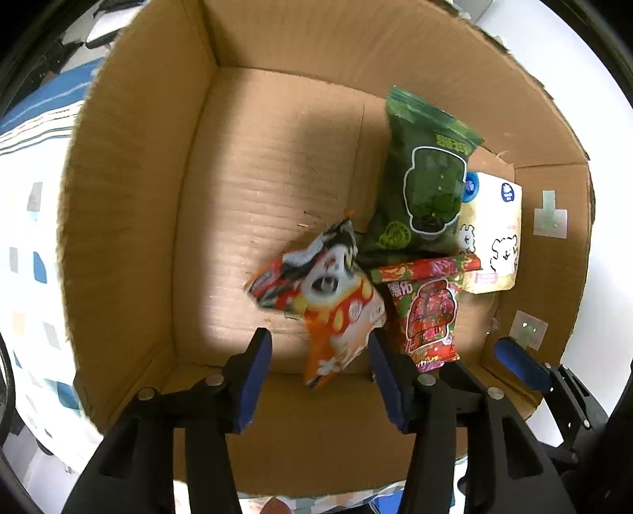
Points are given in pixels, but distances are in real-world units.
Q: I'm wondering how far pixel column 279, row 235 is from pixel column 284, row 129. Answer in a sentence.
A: Taking depth into account, pixel column 284, row 129 and pixel column 279, row 235 are 8.1 centimetres apart.
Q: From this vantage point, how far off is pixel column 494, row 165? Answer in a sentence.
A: The distance between the lens and pixel column 494, row 165 is 20.6 centimetres.
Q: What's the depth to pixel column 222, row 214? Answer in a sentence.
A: From the viewpoint of this photo, pixel column 222, row 214 is 16.4 centimetres away.
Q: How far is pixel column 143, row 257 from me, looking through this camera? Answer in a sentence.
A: Seen from the camera, pixel column 143, row 257 lies at a depth of 12.1 centimetres.
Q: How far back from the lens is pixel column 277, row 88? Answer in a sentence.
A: Pixel column 277, row 88 appears at a camera distance of 14.9 centimetres.
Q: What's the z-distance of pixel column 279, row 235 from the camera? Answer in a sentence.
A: The camera sees pixel column 279, row 235 at a depth of 17.7 centimetres.
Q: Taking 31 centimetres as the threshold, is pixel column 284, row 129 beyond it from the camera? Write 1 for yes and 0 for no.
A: 0
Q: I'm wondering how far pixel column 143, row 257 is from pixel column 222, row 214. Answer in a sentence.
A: In the real scene, pixel column 222, row 214 and pixel column 143, row 257 are separated by 6.6 centimetres, point to point.
